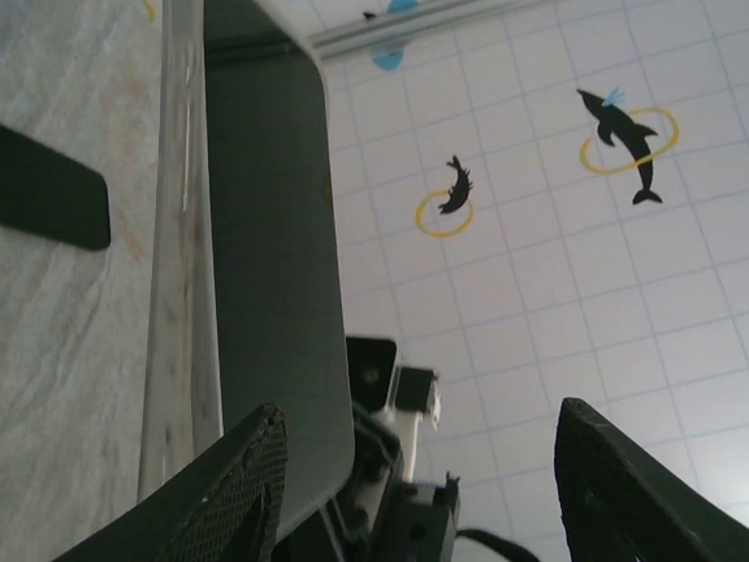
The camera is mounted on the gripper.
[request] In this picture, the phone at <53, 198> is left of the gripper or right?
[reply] Relative to the gripper, the phone at <53, 198> is on the left.
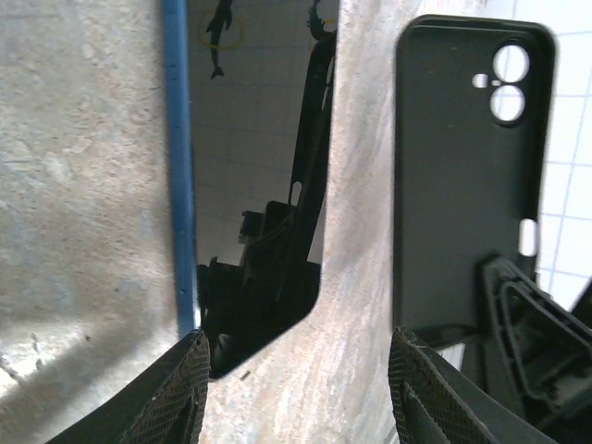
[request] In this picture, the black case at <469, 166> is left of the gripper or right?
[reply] Relative to the gripper, the black case at <469, 166> is on the right.
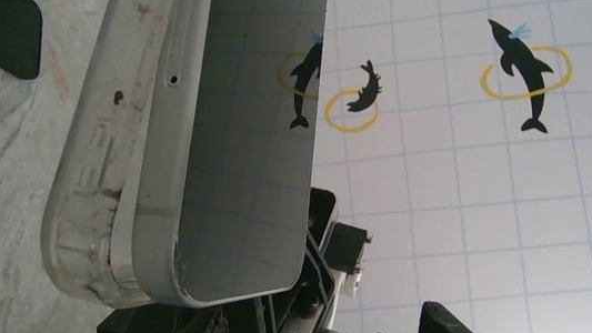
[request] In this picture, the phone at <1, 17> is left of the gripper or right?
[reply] Relative to the gripper, the phone at <1, 17> is on the left.
